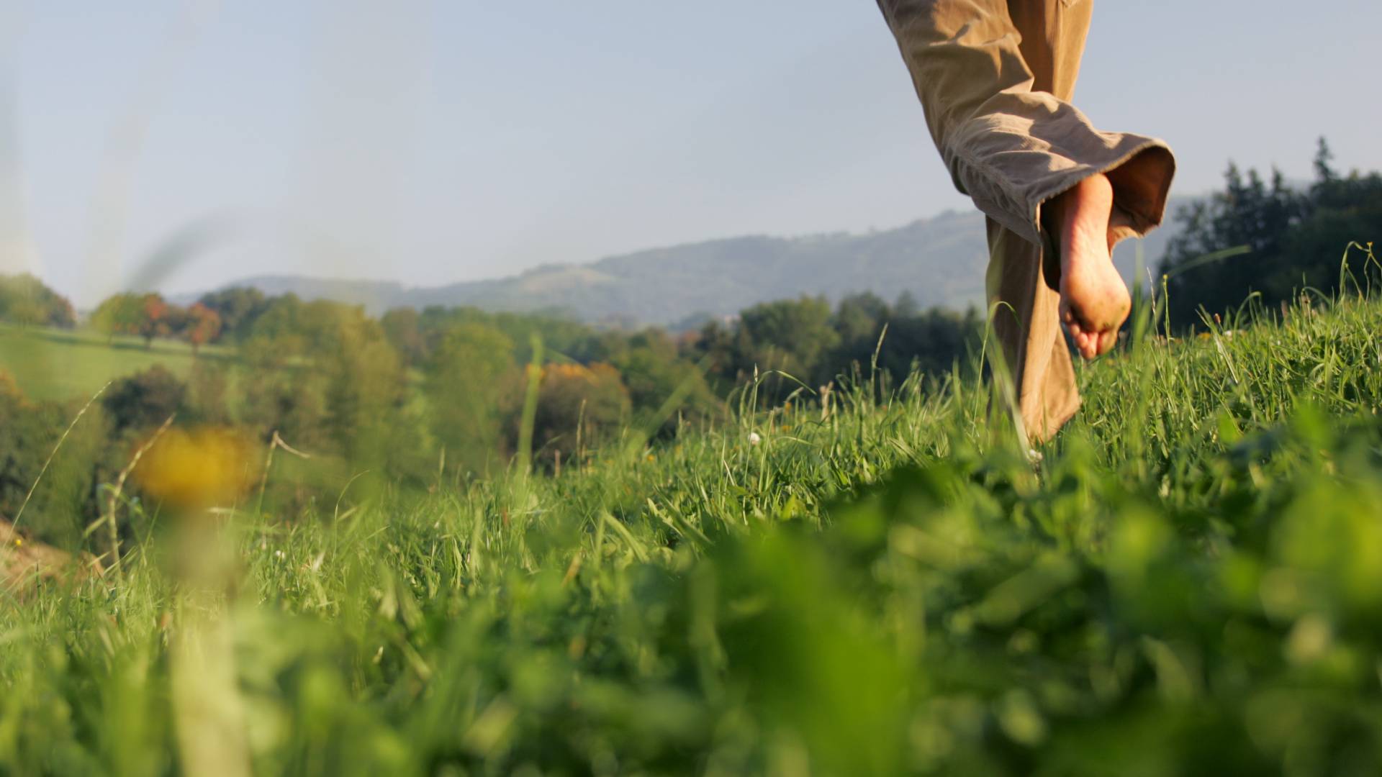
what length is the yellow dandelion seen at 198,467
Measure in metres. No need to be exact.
It's 0.04 metres long.
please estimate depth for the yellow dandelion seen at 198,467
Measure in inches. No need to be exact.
I'd estimate 16 inches.
